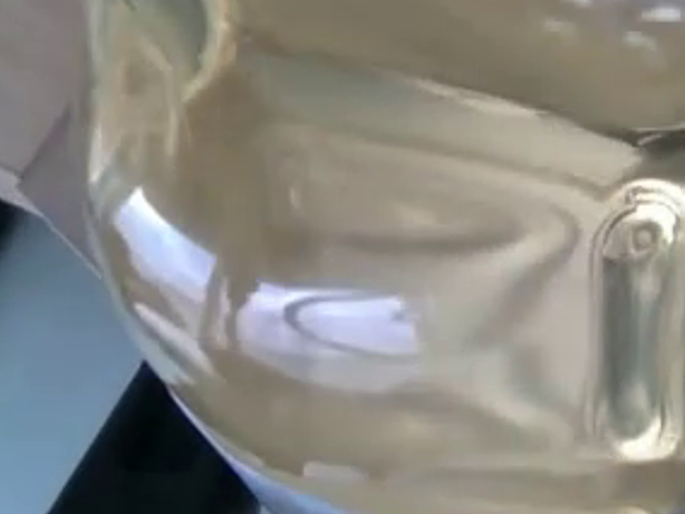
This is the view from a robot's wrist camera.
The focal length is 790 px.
Operator: If you stretched a string from the spot at pixel 44,124 straight to the spot at pixel 61,363, how long would it be? Answer in mm. Format: JSON
Robot: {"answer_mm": 1142}
Operator: How much farther than the spot at pixel 30,47 is the spot at pixel 61,363 from the camera? Answer in mm. Format: JSON
Robot: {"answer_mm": 1076}
Operator: Estimate how far the spot at pixel 20,486 lies from the spot at pixel 56,133 in the physical scene. Answer in mm. Format: JSON
Robot: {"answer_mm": 1179}
Operator: Can you tell how far the spot at pixel 56,133 is from the camera? Answer in mm. Format: JSON
Robot: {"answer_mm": 599}
Operator: am i right that the spot at pixel 44,124 is further from camera than the spot at pixel 20,486
Format: JSON
Robot: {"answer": false}
Operator: please estimate depth for the spot at pixel 30,507
Answer in mm. Format: JSON
Robot: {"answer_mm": 1534}
Operator: How far are the spot at pixel 30,507 and the spot at pixel 30,47 from each other? Answer in mm. Format: JSON
Robot: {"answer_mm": 1208}
